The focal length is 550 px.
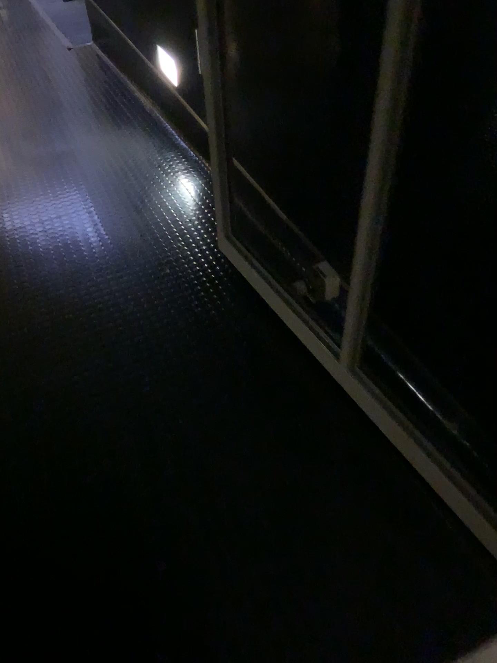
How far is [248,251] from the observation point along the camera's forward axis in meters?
1.73

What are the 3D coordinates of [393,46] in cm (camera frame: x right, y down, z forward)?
(23, -43, 85)

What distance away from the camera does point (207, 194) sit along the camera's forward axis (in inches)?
89.8

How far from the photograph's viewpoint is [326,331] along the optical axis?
147 centimetres

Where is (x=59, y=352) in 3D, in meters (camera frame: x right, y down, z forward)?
(-0.57, 0.08, 1.66)

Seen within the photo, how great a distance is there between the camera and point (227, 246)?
1771 millimetres

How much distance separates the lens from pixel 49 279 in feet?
6.39

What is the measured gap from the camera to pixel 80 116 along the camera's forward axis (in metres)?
3.10

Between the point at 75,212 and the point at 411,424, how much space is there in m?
1.66

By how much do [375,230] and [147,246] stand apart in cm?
118

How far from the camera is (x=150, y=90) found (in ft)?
9.80

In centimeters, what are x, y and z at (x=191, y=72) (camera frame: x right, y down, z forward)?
(-27, -122, 266)

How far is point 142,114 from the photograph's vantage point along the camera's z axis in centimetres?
304

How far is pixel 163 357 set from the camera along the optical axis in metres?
1.62
